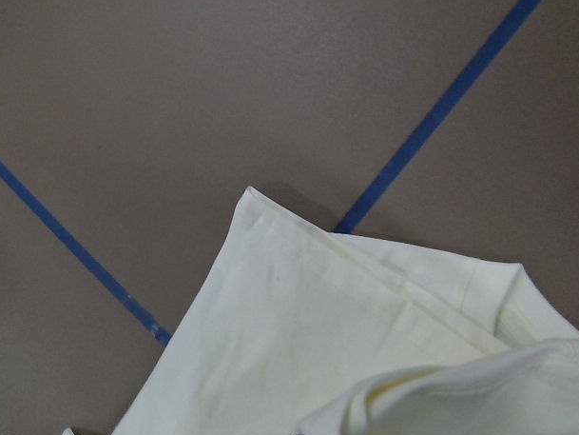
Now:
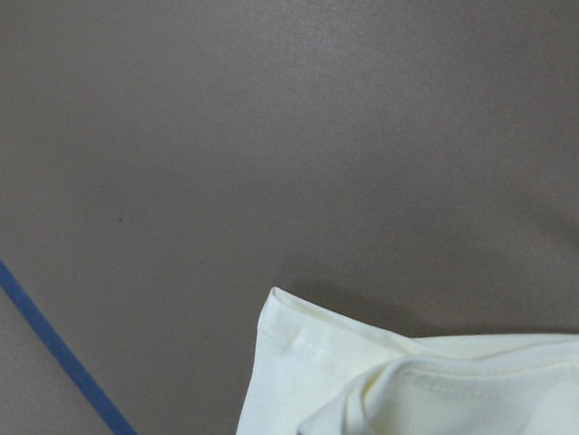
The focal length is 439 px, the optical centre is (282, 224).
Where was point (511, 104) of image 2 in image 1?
[381, 55]
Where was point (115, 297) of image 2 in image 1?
[108, 226]
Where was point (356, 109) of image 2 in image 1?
[275, 68]
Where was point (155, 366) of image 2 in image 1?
[140, 274]
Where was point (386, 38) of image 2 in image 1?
[294, 14]
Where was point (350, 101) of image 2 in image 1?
[271, 62]
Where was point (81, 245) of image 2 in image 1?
[79, 189]
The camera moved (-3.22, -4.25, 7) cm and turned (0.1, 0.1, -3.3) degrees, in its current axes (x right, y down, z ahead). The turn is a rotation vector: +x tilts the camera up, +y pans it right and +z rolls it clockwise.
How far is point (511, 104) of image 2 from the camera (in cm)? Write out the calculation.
Match in image 1: (381, 55)
Lens distortion: small
With the camera's turn undone = (381, 55) rotated by (-0.1, -0.1, 3.3) degrees = (390, 62)
Disparity in x = 390 - 511 = -121 px
Pixels from centre = 390 - 282 = 108 px
Depth = (focal length · move right - pixels from centre · move ahead) / disparity = (439 · (-3.22) - 108 · 7) / (-121) = (-1413.58 - 756) / (-121) = -2169.58 / (-121) = 17.9 cm
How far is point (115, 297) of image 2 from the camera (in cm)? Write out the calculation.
Match in image 1: (108, 226)
Lens distortion: small
With the camera's turn undone = (108, 226) rotated by (-0.1, -0.1, 3.3) degrees = (107, 217)
Disparity in y = 217 - 297 = -80 px
Pixels from centre = 217 - 224 = -7 px
Depth = (focal length · move down - pixels from centre · move ahead) / disparity = (439 · (-4.25) - (-7) · 7) / (-80) = (-1865.75 - (-49)) / (-80) = -1816.75 / (-80) = 22.7 cm
